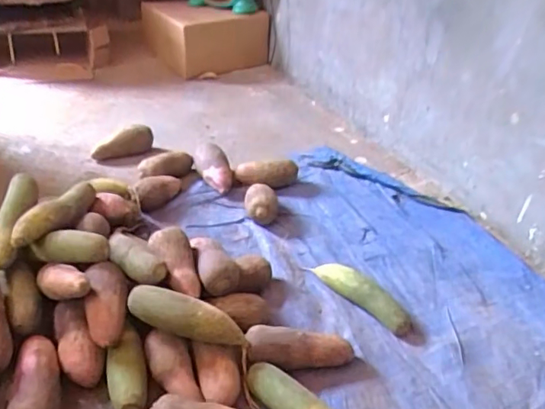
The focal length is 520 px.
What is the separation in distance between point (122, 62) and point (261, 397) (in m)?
1.21

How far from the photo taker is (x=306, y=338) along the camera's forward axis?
82.2 cm

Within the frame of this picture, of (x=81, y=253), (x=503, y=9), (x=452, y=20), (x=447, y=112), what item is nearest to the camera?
(x=81, y=253)

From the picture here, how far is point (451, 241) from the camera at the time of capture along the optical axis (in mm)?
1132

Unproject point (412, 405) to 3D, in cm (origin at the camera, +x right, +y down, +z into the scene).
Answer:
(21.3, 30.7, 80.5)

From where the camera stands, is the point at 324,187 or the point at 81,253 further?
the point at 324,187

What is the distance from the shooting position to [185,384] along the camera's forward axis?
75.8cm

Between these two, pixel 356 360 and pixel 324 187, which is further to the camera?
pixel 324 187

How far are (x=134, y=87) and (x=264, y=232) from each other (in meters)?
0.70

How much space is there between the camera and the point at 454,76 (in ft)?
3.81

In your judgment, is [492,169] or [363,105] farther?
[363,105]

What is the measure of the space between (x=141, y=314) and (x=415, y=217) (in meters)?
0.68

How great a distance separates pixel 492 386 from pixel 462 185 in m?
0.50

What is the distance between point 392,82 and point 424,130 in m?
0.15

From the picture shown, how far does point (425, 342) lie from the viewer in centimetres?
91.1

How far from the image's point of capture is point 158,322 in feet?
2.55

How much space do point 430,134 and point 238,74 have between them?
72.0 cm

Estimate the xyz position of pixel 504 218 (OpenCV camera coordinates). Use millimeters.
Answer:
(494, 30, 1134)

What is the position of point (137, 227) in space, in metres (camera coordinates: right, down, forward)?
(-0.273, 0.047, 1.037)

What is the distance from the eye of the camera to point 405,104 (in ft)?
4.33

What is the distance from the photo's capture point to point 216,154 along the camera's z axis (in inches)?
48.24

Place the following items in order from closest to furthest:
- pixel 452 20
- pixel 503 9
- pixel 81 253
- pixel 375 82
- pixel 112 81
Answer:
pixel 81 253 → pixel 503 9 → pixel 452 20 → pixel 375 82 → pixel 112 81

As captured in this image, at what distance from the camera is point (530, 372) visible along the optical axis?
0.87 metres
